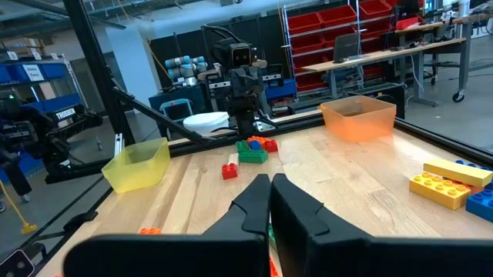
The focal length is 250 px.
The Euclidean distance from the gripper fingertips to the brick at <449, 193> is 13.5 inches.
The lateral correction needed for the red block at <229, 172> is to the left.
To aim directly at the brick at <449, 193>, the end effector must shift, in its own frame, down.
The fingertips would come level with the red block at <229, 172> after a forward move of 15.4 inches.
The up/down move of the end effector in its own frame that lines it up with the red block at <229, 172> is 7.9 inches down.
